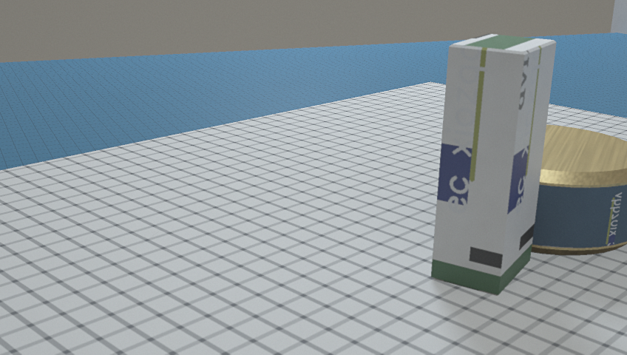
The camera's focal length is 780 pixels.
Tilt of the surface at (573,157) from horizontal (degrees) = 0
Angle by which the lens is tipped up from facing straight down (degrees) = 72
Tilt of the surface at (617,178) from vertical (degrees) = 45
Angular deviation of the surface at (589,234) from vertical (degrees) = 0
